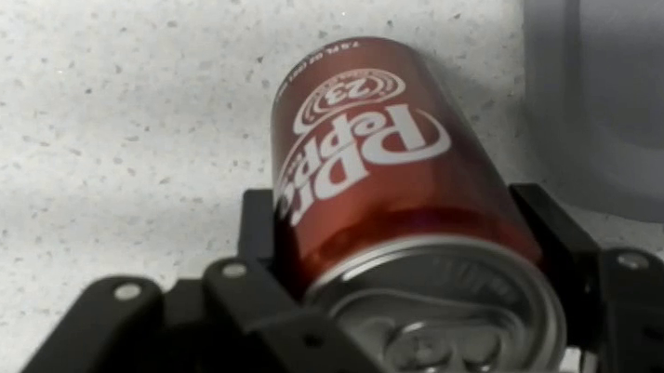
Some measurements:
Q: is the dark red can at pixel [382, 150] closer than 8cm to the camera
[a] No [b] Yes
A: [a] No
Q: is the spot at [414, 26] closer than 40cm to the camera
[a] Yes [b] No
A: [a] Yes
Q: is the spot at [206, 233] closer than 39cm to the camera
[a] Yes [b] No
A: [a] Yes
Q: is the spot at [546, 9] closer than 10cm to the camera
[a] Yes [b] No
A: [b] No
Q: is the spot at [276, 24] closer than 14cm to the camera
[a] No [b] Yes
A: [a] No
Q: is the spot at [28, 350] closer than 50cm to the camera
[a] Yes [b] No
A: [a] Yes
